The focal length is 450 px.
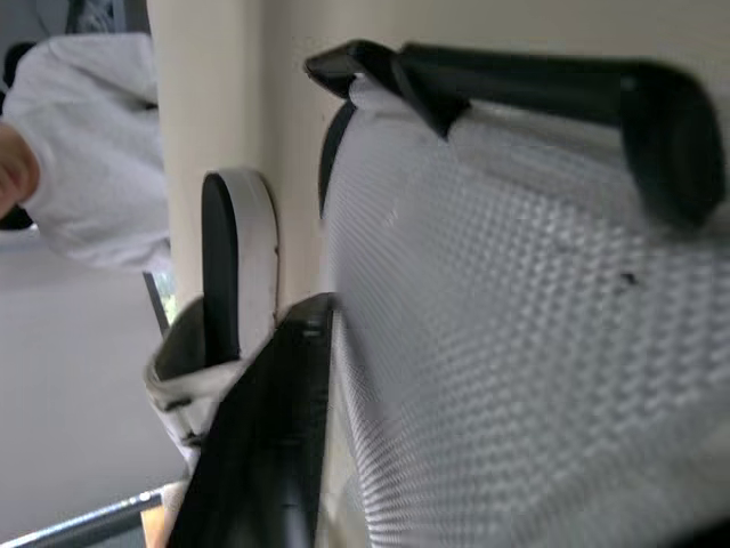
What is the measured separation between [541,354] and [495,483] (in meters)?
0.022

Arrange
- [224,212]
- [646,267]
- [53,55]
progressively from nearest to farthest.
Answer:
[646,267]
[224,212]
[53,55]

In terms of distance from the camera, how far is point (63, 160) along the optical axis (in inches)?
33.79

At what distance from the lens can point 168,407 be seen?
0.860ft

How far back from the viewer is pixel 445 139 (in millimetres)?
77

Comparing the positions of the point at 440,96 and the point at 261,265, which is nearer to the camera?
the point at 440,96

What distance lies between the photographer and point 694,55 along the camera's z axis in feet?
0.263

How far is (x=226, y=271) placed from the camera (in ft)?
0.813

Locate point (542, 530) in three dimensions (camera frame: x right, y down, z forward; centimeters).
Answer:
(2.5, 3.7, 6.3)

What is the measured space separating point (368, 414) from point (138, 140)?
3.026ft

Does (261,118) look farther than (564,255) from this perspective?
Yes

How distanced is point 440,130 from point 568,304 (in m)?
0.034

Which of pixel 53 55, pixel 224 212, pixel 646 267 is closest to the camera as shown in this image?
pixel 646 267

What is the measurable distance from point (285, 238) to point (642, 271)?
199 millimetres

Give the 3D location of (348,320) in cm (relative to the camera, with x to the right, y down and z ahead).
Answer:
(-0.4, 1.1, 10.3)

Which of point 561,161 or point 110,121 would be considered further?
point 110,121

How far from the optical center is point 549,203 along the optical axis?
70 mm

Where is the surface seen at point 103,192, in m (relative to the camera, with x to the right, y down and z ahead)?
(-0.528, -0.160, 0.888)

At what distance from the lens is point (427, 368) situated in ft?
0.254

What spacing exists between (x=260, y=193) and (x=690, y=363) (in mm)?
222

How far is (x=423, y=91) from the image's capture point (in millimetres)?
70

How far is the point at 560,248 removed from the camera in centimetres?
6.9

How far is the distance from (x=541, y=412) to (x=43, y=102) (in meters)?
1.060
